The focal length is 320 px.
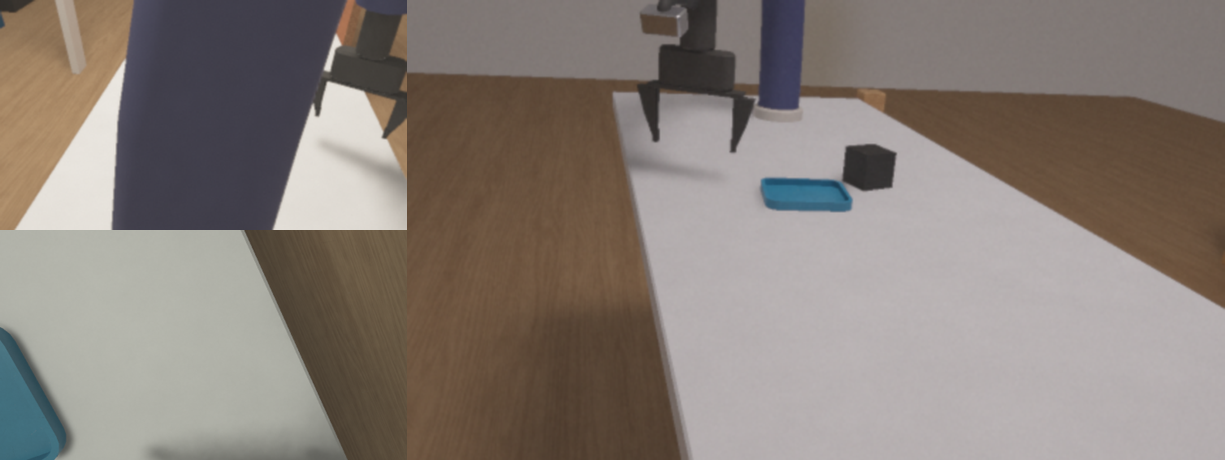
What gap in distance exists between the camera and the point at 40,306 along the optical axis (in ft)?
0.608

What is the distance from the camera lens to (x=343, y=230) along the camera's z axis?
0.802m

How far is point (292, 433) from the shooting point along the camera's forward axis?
205mm

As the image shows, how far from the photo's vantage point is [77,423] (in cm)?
20.2

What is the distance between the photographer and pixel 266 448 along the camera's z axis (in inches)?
8.17

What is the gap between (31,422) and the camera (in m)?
0.198

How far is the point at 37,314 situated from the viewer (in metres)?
0.186

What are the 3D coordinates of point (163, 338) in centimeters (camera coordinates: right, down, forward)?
(-2.4, -0.4, 19.0)

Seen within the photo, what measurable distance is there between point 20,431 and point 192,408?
0.111 m

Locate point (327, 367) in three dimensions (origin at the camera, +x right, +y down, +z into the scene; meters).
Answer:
(0.335, 0.065, 0.877)

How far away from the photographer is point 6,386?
19.2cm

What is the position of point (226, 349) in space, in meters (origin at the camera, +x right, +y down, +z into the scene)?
(0.013, 0.003, 0.193)

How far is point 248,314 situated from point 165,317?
0.155 feet

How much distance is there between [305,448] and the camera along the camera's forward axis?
208 mm
